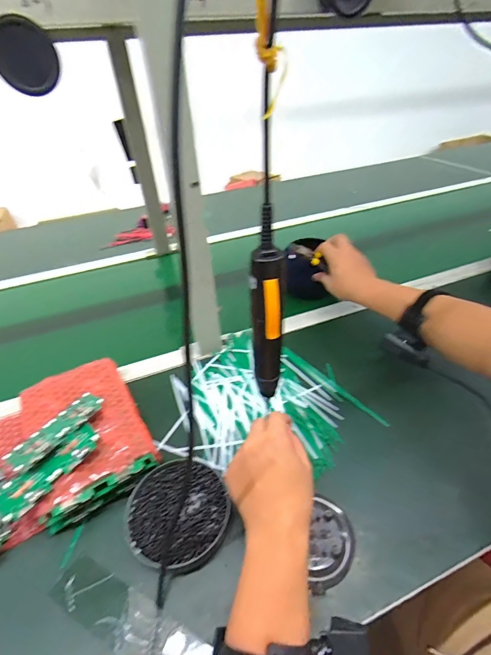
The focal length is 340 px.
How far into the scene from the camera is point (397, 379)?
52.8 cm

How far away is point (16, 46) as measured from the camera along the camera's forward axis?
32.9 centimetres

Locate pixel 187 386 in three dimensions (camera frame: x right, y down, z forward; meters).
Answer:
(-0.093, 0.094, 0.543)

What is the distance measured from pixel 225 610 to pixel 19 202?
2.649m

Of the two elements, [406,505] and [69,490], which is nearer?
[69,490]

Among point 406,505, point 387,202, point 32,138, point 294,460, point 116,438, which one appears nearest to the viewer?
point 294,460

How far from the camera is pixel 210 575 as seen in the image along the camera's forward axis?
0.349m

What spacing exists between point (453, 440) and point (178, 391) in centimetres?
40.1

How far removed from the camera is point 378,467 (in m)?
0.513

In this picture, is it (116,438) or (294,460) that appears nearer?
(294,460)

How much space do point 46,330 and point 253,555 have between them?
56.8cm

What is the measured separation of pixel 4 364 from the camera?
64.5 cm

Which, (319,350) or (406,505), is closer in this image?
(406,505)

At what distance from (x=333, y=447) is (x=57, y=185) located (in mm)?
2487

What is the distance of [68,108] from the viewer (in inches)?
74.99

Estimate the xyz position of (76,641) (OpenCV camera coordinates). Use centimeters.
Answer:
(-15.6, 29.1, 31.6)

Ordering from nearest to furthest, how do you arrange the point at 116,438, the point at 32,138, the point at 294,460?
the point at 294,460 → the point at 116,438 → the point at 32,138

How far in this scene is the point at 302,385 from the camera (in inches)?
21.09

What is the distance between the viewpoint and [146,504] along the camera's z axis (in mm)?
389

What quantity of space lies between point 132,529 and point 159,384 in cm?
22.7

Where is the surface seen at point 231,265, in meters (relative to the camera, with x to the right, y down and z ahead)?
(-0.041, -0.178, 0.976)

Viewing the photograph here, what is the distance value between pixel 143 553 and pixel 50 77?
0.499 m

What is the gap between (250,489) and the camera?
0.333 m
